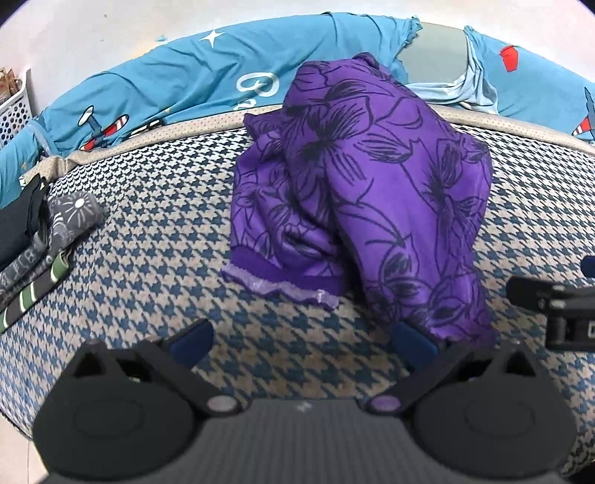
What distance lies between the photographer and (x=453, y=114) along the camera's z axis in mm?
370

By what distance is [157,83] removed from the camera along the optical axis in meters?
0.388

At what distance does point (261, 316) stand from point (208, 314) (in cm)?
4.8

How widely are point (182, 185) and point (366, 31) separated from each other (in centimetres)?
37.9

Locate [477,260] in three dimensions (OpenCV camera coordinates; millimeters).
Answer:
(171, 4, 235)

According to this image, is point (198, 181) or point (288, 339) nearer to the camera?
point (288, 339)

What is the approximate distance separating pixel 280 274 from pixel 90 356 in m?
0.175

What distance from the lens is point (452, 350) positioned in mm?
81

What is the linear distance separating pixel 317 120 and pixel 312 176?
0.057 m

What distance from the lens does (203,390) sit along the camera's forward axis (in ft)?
0.211

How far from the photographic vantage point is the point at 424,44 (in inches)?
13.02

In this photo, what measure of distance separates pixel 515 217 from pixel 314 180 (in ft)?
0.820

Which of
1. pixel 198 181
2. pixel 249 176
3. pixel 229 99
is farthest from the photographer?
pixel 229 99

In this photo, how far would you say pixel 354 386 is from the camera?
0.592 ft

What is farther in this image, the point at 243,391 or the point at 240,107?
the point at 240,107

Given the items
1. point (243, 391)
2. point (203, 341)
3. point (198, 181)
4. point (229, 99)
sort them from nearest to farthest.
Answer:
point (203, 341)
point (243, 391)
point (198, 181)
point (229, 99)

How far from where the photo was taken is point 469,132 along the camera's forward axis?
353mm

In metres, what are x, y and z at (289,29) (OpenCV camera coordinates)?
(-0.023, -0.371, 0.342)

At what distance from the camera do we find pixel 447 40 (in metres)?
0.317

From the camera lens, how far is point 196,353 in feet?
0.395

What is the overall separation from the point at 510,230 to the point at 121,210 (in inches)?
19.29

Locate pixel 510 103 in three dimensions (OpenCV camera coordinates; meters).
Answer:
(0.394, -0.292, 0.357)
